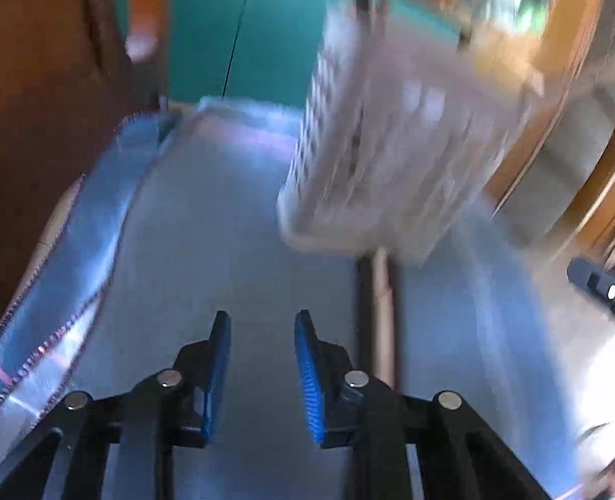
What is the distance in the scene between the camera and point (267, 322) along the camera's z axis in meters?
0.173

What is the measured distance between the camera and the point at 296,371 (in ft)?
0.525

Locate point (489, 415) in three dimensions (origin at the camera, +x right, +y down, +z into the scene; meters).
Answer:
(0.136, 0.117, 0.173)

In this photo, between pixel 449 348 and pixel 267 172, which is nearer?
pixel 449 348

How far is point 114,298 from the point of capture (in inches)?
5.36

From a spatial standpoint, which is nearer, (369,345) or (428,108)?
(428,108)

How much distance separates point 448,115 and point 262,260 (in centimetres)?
14.7

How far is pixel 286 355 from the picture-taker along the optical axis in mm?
164

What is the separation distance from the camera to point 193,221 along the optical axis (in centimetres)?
19.2

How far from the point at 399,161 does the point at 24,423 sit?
0.763 feet

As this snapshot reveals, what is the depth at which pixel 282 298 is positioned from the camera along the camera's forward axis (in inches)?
7.44

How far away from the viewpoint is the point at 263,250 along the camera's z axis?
0.208m

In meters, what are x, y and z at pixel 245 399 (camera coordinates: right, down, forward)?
(-0.028, 0.074, 0.138)

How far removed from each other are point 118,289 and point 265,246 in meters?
0.102

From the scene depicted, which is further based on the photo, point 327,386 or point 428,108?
point 428,108

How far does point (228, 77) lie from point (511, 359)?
1.243 m

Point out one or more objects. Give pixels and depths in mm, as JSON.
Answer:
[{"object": "white slotted basket", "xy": [394, 170], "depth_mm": 180}, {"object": "blue cloth", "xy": [222, 220], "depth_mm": 207}]

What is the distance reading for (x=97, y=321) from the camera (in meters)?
0.124
